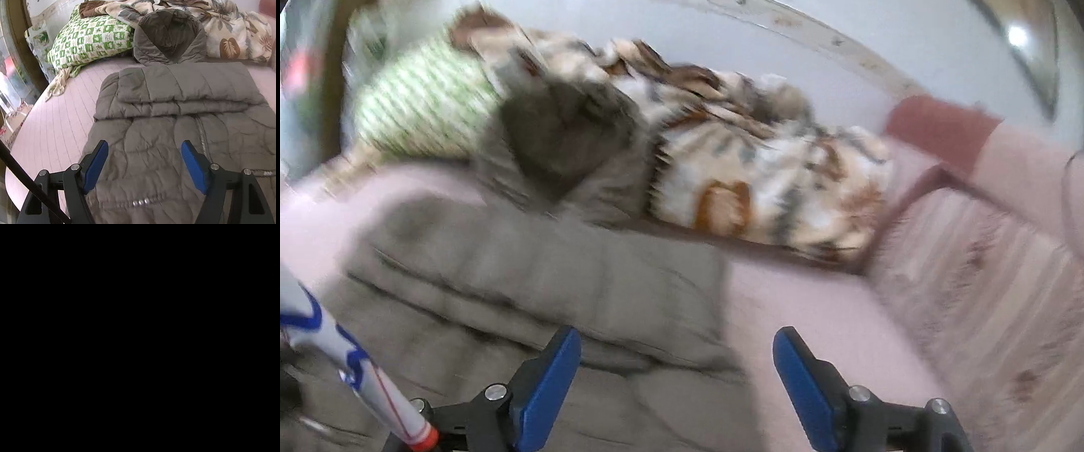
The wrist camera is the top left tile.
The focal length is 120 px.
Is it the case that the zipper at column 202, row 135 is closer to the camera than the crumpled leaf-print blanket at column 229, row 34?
yes

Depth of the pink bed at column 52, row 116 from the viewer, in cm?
Approximately 38.7 centimetres.

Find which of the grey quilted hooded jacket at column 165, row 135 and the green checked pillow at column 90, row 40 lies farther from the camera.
It would be the green checked pillow.

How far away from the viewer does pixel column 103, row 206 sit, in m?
Maybe 0.153 metres.

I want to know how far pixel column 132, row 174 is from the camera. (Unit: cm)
19.3 centimetres.

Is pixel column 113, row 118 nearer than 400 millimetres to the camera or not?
yes

